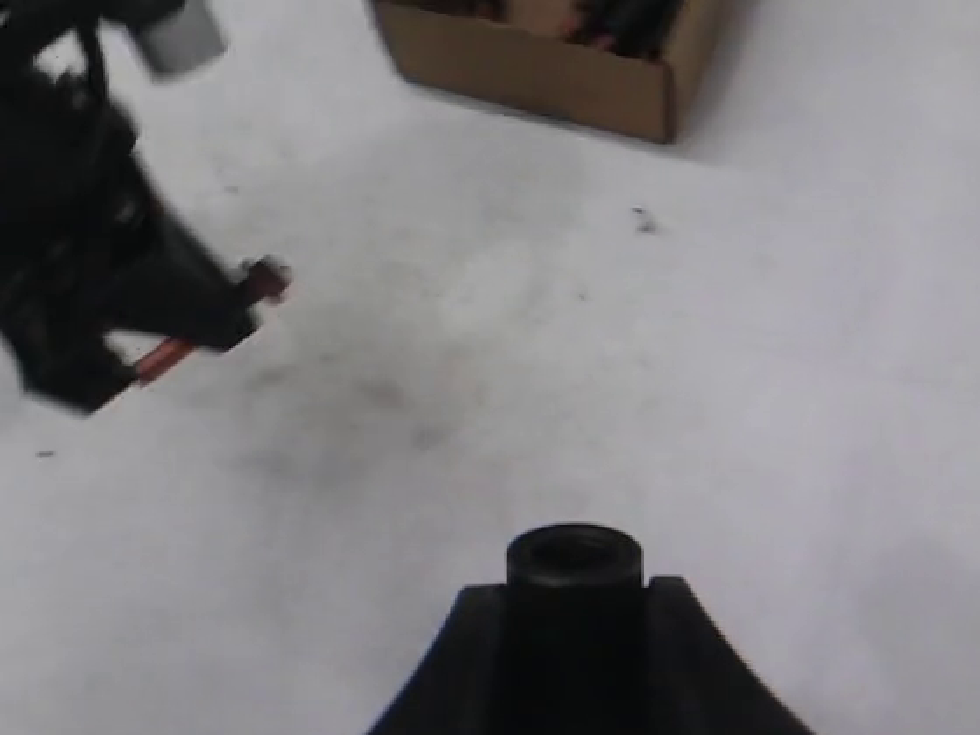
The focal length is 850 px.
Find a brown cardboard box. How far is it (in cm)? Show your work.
Position in the image: (511, 62)
Edge pixels: (399, 70), (704, 70)
Apparent span = 704 - 399 = 305 px
Real span ≈ 14.2 cm
Distance from the camera = focal length × real span / apparent span = 850 × 14.2 / 305 = 39.6 cm
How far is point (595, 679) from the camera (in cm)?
10.2
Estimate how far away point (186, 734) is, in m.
0.305
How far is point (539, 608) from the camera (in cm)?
10.1
